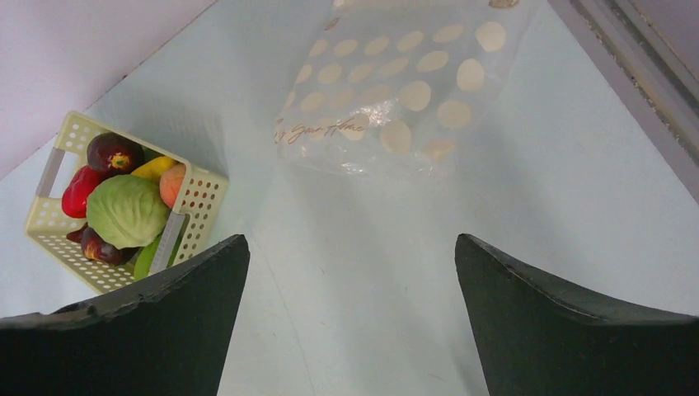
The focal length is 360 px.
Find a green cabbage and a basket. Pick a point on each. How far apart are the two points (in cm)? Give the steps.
Green cabbage: pixel (127, 208), depth ≈ 44.8 cm
Basket: pixel (199, 197), depth ≈ 46.7 cm
Difference across the image ≈ 8.6 cm
Depth difference = 46.7 - 44.8 = 1.9 cm
Distance = √(difference across the image² + depth difference²) = √(8.6² + 1.9²) = 8.8 cm
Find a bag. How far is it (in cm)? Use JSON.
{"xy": [401, 77], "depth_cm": 33.8}
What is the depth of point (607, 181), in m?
0.335
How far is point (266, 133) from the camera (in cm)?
49.7
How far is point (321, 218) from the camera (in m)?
0.445
